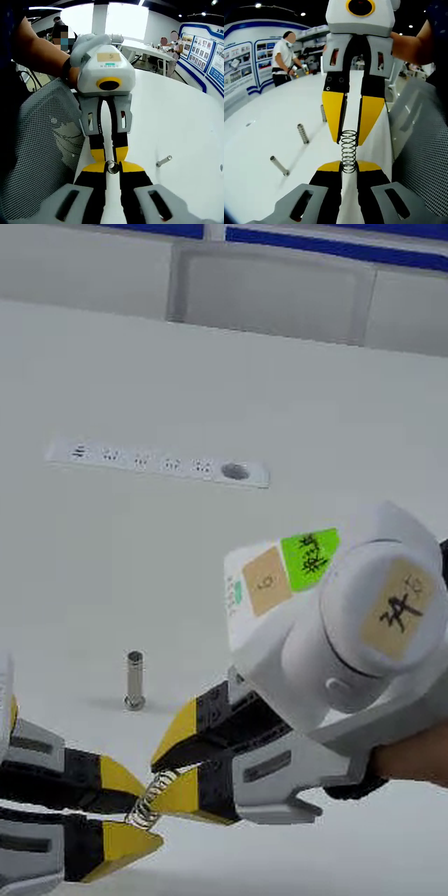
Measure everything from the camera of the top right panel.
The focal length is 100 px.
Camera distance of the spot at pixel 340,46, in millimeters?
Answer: The depth is 95 millimeters.
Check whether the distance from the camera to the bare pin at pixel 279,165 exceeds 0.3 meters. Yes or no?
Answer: No
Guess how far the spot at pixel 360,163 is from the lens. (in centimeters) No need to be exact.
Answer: It's about 9 centimeters away.
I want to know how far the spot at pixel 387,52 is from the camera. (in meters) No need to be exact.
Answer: 0.08 meters from the camera.
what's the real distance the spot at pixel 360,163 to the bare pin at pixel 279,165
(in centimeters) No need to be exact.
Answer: Looks like 15 centimeters.
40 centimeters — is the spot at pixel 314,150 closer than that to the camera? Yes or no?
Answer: Yes
